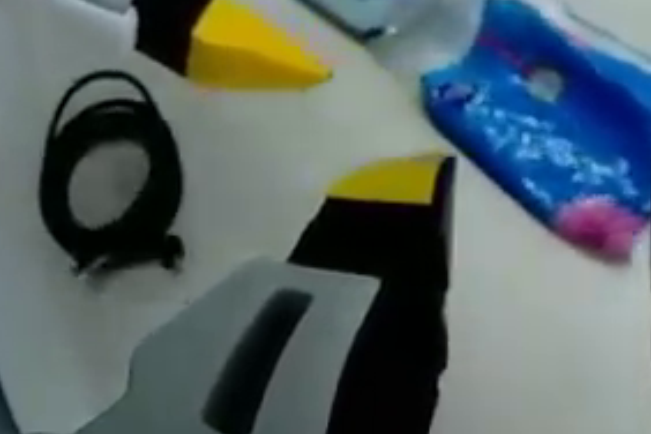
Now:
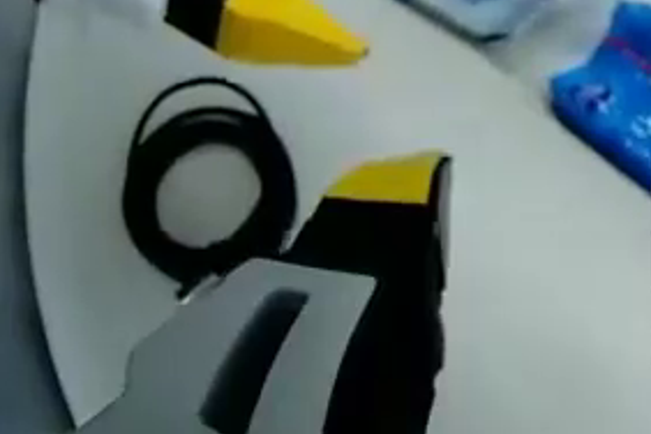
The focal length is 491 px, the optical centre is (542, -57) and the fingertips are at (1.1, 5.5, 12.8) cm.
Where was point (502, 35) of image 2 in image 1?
[381, 31]
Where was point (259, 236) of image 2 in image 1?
[147, 218]
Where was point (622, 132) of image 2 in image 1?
[491, 131]
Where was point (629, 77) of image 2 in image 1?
[500, 76]
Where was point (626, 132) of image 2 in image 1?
[497, 131]
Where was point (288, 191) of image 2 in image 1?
[175, 176]
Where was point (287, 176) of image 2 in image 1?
[174, 161]
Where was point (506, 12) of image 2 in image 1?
[388, 7]
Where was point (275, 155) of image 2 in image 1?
[165, 142]
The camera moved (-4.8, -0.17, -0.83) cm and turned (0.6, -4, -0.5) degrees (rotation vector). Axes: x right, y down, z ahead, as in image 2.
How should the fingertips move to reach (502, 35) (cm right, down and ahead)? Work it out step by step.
Match in image 1: (381, 31)
Lens distortion: too large to triangulate
Estimated depth ≈ 26.4 cm
Right of the camera ≈ -2.2 cm
Down from the camera ≈ 5.1 cm
Offset = (right, down, depth) − fingertips = (-2.2, 5.1, 26.4) − (1.1, 5.5, 12.8) = (-3.3, -0.4, 13.6) cm
Between the fingers? no
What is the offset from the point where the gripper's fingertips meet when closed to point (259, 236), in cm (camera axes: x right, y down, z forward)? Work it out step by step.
Match in image 1: (147, 218)
Lens distortion: too large to triangulate
Estimated depth ≈ 15.3 cm
Right of the camera ≈ -11.9 cm
Down from the camera ≈ 12.3 cm
Offset = (right, down, depth) − fingertips = (-11.9, 12.3, 15.3) − (1.1, 5.5, 12.8) = (-13.0, 6.8, 2.5) cm
Between the fingers? no
